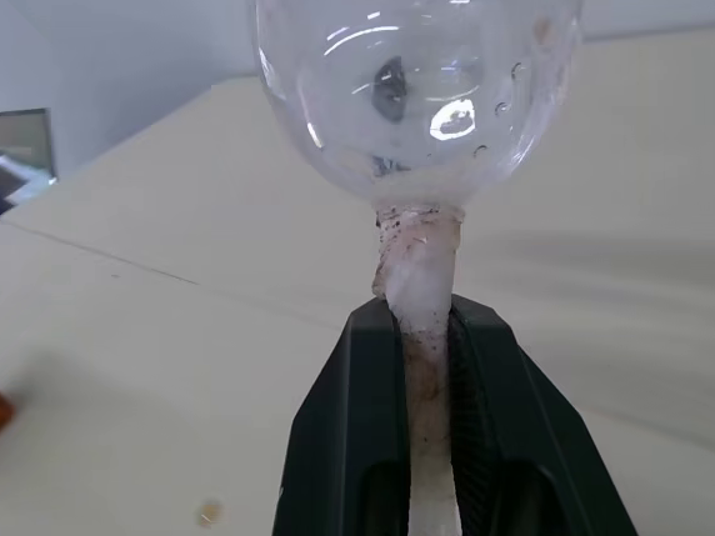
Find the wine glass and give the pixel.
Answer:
(420,70)

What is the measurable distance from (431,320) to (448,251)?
0.041ft

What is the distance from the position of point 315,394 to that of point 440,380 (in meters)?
0.022

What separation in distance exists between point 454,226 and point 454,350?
0.022 metres

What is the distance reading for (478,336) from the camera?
0.075m

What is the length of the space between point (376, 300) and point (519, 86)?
0.058 metres

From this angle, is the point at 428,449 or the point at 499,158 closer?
the point at 428,449

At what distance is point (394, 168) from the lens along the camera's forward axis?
10.6 cm

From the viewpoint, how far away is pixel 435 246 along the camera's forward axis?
0.084 meters

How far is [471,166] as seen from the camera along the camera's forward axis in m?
0.104

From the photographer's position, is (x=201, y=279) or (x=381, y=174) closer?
(x=381, y=174)

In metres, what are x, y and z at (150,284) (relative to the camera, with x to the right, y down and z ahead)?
(-0.149, 0.012, 0.355)

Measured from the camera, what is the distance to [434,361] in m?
0.081

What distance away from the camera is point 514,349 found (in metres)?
0.072

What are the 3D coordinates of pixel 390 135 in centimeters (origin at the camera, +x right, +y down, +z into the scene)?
(0.7, -2.9, 10.8)

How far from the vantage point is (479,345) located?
0.073 m

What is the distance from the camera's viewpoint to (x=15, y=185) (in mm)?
916

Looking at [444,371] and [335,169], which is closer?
[444,371]
